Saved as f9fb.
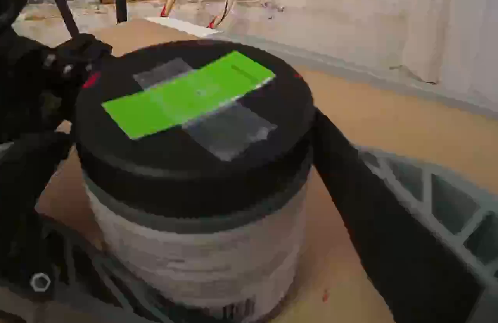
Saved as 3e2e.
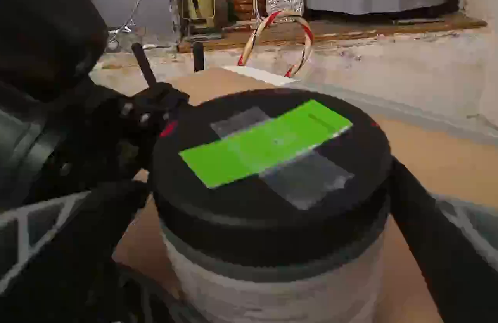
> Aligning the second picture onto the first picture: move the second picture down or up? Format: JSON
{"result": "up"}
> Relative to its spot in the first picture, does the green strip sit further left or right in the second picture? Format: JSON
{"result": "right"}
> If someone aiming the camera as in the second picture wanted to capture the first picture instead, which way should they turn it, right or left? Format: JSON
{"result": "right"}
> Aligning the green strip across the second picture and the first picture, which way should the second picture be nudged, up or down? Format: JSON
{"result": "up"}
